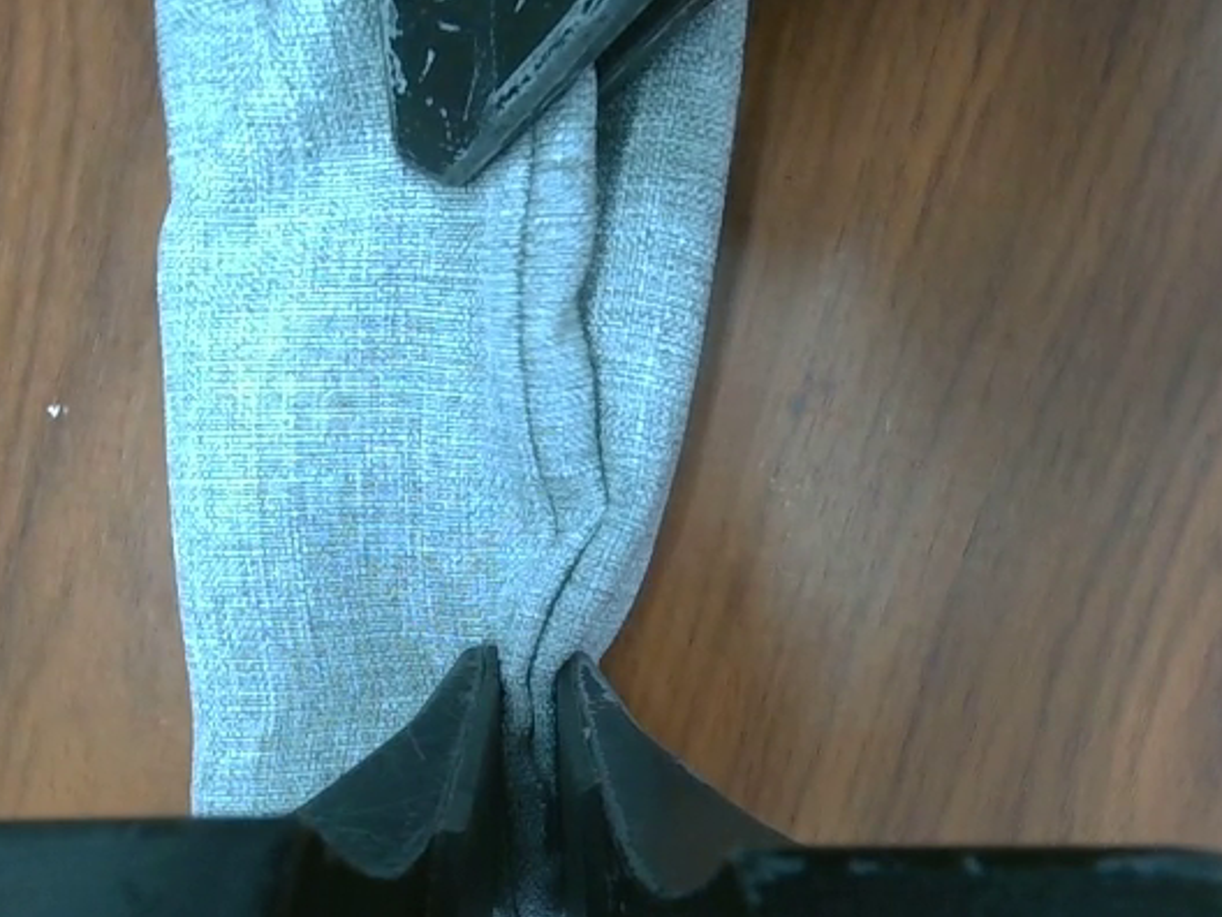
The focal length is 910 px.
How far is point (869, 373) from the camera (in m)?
0.145
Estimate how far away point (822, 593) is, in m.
0.151
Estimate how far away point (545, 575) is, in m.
0.136
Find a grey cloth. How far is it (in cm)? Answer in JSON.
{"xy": [429, 383], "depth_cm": 13.7}
